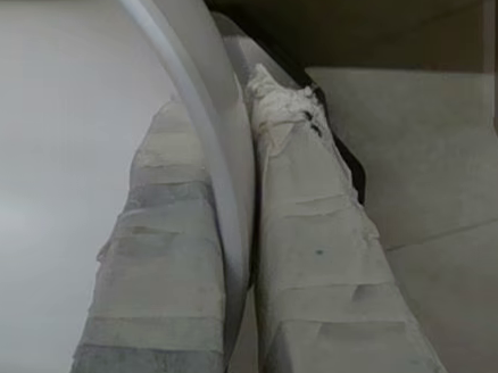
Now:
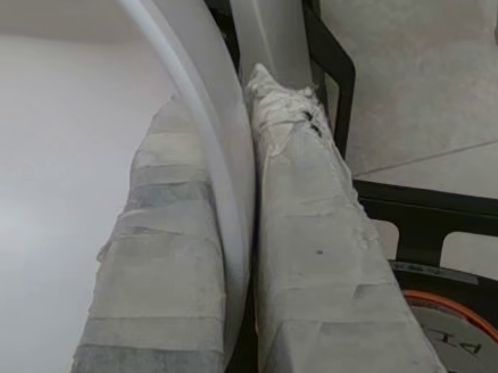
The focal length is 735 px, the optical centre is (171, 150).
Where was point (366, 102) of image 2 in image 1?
[377, 187]
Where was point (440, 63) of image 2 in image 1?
[444, 148]
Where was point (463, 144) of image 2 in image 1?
[471, 223]
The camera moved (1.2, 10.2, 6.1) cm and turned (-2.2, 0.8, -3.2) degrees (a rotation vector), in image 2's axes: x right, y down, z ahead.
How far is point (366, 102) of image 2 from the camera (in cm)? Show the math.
Same point in image 1: (377, 187)
Lens distortion: small
Without the rotation = (377, 187) rotated by (2.2, -0.8, 3.2) degrees = (364, 170)
Shift in y = 170 - 102 = 68 px
Pixels from centre = 170 - 150 = 20 px
Depth = (focal length × move down - pixels from centre × move ahead) / shift = (735 × 10.2 - 20 × 6.1) / 68 = (7497 - 122) / 68 = 7375 / 68 = 108.5 cm
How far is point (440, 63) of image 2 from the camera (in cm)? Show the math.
Same point in image 1: (444, 148)
Lens distortion: small
Without the rotation = (444, 148) rotated by (2.2, -0.8, 3.2) degrees = (433, 135)
Shift in y = 135 - 63 = 72 px
Pixels from centre = 135 - 150 = -15 px
Depth = (focal length × move down - pixels from centre × move ahead) / shift = (735 × 10.2 - (-15) × 6.1) / 72 = (7497 - (-91.5)) / 72 = 7588.5 / 72 = 105.4 cm
